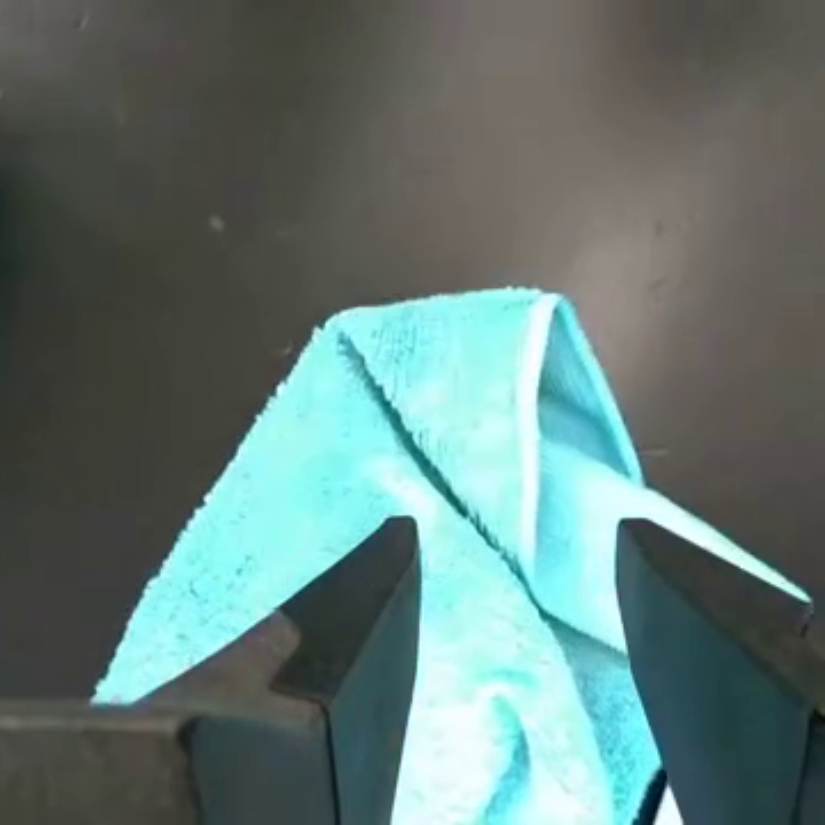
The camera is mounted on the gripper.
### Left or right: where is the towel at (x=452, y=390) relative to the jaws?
Left

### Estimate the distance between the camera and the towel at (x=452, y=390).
Roughly 21.1 cm

